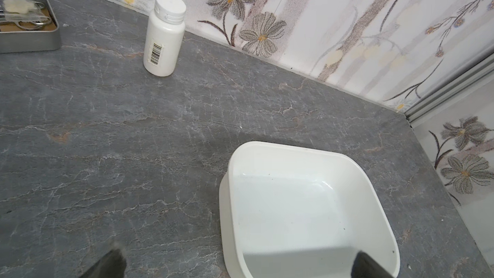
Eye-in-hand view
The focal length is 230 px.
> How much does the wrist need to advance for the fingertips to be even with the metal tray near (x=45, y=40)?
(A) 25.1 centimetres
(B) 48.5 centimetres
(A)
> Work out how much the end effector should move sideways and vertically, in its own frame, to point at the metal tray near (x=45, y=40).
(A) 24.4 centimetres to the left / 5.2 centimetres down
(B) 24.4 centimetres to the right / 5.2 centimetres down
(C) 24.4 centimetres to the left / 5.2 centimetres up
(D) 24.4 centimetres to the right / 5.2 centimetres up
(C)
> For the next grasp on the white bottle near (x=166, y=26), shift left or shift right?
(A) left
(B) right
(A)
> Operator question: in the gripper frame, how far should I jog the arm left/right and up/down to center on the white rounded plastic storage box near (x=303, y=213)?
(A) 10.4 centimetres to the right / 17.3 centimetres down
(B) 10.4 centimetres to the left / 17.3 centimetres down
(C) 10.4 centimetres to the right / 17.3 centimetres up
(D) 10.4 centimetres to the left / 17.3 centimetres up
(A)
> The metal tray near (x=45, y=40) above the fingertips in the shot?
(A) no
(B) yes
(B)
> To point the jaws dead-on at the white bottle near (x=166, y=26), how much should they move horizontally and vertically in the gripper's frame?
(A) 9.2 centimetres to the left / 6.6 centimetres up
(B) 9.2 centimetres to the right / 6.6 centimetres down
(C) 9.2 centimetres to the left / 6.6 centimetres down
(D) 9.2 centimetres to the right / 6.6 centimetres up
(A)
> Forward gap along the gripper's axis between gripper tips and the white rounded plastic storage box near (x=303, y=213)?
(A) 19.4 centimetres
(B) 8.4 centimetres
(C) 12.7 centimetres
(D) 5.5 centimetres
(A)
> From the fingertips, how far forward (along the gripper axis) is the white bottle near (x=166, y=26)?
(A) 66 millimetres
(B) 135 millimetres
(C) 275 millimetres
(C)
